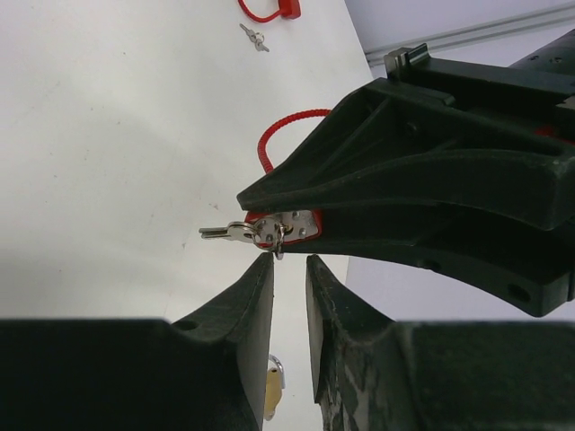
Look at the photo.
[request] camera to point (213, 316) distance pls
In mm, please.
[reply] 82 mm.
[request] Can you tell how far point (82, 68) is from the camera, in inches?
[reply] 10.1 in.
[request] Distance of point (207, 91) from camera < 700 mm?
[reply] Yes.
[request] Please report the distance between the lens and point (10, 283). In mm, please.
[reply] 217 mm.
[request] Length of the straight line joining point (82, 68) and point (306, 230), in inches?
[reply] 8.7 in.
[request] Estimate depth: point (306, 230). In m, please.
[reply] 0.158 m.
